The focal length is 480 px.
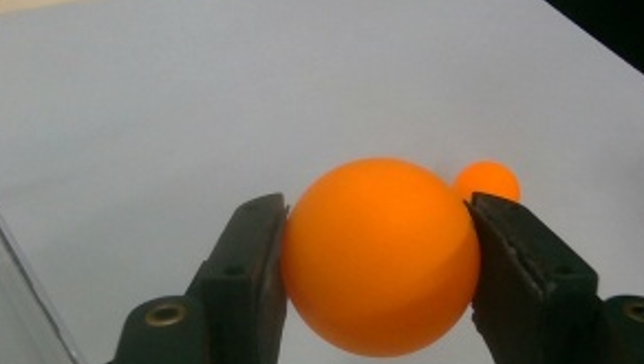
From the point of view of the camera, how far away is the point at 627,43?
0.771 meters

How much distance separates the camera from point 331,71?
1.139 feet

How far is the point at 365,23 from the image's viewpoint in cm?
39.9

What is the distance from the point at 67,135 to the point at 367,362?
190mm

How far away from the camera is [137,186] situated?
24.4 centimetres

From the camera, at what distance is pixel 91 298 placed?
203 mm

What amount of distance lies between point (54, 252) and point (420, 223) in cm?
19.3

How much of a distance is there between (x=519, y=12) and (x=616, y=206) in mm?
246

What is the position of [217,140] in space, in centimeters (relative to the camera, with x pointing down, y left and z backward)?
(-2.4, 6.0, -27.7)

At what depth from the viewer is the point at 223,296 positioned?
70mm

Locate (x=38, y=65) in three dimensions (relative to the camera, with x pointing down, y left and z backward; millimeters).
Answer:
(-66, 160, -273)

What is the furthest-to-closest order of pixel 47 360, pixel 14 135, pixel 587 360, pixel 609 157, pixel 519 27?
pixel 519 27 → pixel 609 157 → pixel 14 135 → pixel 47 360 → pixel 587 360

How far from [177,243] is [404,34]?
0.894ft

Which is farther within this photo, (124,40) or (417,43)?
(417,43)

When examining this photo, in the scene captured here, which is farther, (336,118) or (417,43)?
(417,43)

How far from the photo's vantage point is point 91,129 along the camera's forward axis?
0.257m

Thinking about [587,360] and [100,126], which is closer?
[587,360]

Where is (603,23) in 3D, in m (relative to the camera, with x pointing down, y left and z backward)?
(-0.262, -0.466, -0.789)

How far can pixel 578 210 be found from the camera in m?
0.333

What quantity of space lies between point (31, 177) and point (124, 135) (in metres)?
0.050

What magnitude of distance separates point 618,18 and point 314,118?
2.318ft

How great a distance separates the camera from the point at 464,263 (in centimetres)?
7.5

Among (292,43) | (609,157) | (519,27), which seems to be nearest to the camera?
(292,43)
